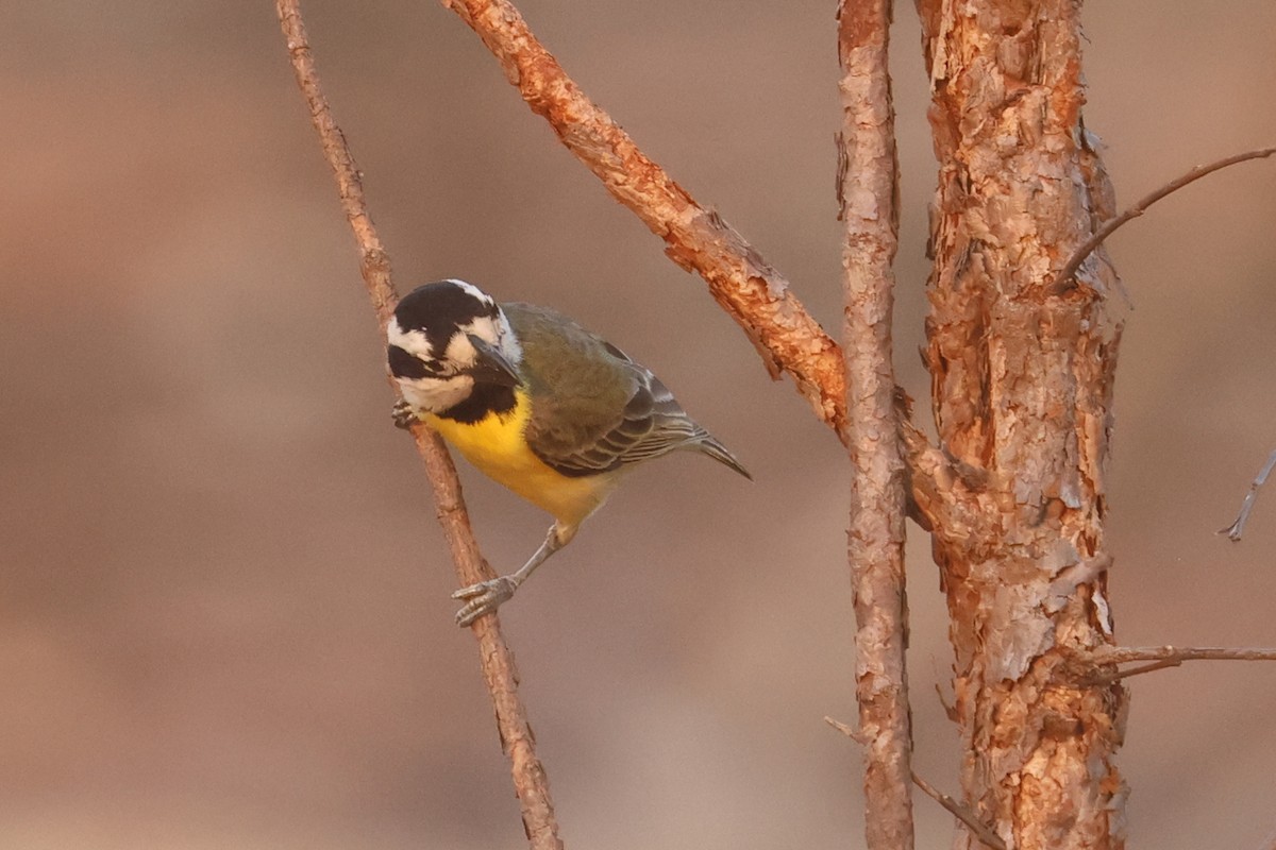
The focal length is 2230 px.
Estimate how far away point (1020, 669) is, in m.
0.564
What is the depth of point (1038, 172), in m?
0.565
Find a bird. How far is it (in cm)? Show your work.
Position in the image: (531, 408)
Edge pixels: (393, 313), (751, 479)
Apparent size = sqrt((751 - 393)^2 + (479 - 313)^2) = 395 px
Actual size ≈ 13.0 cm
Distance from the camera = focal length * actual size / apparent size = 2230 * 13.0 / 395 = 73.4 cm
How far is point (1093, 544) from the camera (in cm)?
57.0
